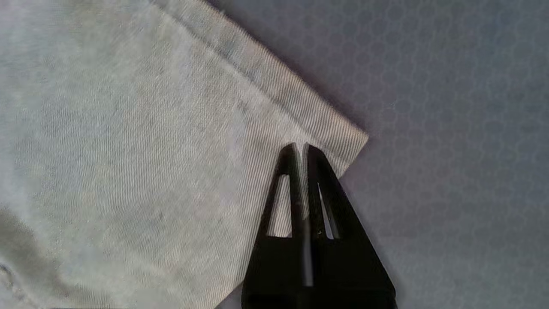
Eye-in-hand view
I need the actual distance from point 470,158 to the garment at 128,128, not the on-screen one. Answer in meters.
They're about 0.189 m apart.
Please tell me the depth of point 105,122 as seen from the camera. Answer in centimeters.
17.1 cm or so.
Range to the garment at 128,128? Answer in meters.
Estimated at 0.169 m.
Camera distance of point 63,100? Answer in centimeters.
Maybe 17.3 cm.
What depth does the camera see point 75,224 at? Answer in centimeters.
Roughly 19.7 cm from the viewpoint.
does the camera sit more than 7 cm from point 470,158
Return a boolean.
true
